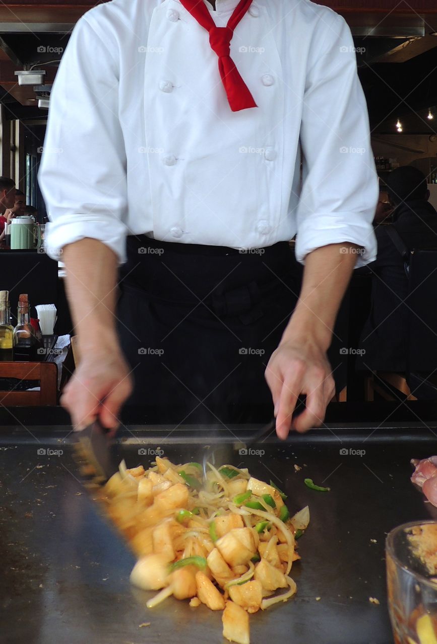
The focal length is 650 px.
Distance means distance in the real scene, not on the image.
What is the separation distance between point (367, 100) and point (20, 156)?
6.97 meters

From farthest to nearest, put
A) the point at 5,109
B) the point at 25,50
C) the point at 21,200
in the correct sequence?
the point at 5,109, the point at 21,200, the point at 25,50

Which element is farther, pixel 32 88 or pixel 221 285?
pixel 32 88

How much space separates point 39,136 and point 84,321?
44.9 ft

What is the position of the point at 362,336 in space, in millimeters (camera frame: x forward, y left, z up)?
(4238, -935, -94)

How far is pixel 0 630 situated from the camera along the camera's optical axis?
930mm

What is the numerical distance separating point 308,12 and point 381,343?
8.80ft

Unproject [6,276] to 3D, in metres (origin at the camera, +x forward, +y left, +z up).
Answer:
(4.36, 1.42, 0.30)

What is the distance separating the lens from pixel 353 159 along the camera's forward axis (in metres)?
1.50

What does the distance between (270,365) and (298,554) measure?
34 cm

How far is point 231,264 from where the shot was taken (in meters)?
1.63

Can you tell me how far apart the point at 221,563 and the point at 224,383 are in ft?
2.33

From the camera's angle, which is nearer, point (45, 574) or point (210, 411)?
point (45, 574)

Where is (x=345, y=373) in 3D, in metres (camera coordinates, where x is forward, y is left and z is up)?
(4.07, -0.79, -0.32)

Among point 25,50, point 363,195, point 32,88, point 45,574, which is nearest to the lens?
point 45,574

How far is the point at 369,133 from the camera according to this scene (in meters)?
1.62

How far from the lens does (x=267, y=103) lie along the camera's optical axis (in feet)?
5.23

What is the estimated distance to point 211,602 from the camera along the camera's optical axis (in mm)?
1003

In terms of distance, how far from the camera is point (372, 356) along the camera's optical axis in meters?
3.99

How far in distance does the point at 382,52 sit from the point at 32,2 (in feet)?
5.49

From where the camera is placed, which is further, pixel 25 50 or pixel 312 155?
pixel 25 50

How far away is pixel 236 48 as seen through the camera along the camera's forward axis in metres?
1.61

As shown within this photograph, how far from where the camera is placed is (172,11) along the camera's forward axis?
5.13 feet
